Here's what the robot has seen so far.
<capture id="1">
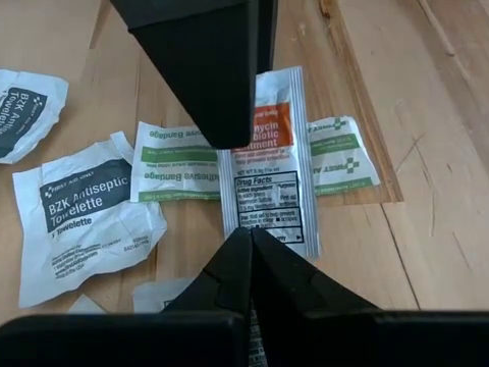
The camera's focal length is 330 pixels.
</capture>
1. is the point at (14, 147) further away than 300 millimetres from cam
No
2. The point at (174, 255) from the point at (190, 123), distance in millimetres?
54 millimetres
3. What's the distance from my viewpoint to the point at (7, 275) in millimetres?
104 millimetres
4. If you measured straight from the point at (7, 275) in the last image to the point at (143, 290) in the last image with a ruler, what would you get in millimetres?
47 millimetres
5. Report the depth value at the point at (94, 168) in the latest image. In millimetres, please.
120 millimetres
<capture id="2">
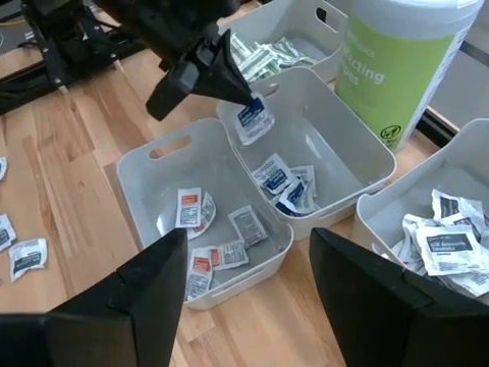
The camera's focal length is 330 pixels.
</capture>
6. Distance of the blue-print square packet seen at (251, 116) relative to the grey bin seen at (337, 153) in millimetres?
140 millimetres
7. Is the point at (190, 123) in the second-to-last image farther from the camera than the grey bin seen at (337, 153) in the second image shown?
No
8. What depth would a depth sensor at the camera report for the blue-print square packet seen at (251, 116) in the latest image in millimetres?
382 millimetres
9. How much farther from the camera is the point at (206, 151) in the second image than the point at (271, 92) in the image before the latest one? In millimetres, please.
317 millimetres
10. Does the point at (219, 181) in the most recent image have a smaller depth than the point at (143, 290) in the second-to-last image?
No
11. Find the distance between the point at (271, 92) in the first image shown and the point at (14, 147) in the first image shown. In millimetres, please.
103 millimetres
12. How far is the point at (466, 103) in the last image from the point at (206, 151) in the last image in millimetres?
1619 millimetres
